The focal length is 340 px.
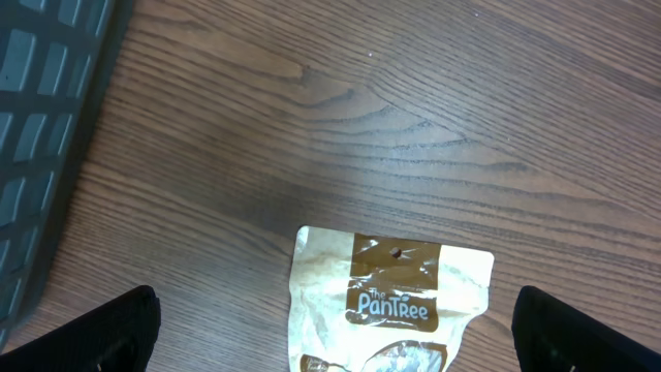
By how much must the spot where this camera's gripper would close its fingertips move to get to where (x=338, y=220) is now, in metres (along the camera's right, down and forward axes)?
(0.007, -0.008, 0.163)

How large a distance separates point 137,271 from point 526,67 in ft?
1.09

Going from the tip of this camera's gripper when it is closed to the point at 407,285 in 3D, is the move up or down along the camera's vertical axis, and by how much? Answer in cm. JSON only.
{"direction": "down", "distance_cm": 4.5}

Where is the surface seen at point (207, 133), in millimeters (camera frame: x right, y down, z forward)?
(-90, -39, 244)

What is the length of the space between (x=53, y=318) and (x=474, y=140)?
1.165 feet

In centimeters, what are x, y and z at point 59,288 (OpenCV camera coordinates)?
(-21.0, 7.8, 25.6)

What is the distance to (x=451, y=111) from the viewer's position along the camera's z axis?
0.819 feet

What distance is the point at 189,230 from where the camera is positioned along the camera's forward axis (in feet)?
0.83

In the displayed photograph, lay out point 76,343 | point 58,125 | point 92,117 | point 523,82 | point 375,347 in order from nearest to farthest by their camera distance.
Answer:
point 76,343 → point 58,125 → point 92,117 → point 523,82 → point 375,347

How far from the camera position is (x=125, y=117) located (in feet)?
0.79

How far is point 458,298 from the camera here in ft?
0.89

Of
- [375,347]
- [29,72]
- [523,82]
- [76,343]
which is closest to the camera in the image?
[76,343]

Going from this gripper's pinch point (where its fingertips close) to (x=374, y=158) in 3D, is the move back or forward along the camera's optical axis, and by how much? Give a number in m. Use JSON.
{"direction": "forward", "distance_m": 0.157}

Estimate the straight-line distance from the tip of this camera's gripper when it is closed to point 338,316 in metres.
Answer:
0.19

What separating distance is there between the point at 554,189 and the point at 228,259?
0.26m

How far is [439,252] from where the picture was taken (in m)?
0.27

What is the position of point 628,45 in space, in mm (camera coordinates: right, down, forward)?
(222, -105, 248)

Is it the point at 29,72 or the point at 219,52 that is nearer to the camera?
the point at 29,72

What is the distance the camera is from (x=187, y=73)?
0.778ft

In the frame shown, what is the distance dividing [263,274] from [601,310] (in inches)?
11.19

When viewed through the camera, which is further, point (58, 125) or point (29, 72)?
point (58, 125)

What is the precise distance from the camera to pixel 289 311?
0.879 ft

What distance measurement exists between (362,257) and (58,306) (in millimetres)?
240

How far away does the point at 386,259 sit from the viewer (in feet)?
0.87

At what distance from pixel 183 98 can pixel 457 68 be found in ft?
0.66

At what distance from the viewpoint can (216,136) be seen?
24.5 cm

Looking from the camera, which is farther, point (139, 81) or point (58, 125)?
point (139, 81)
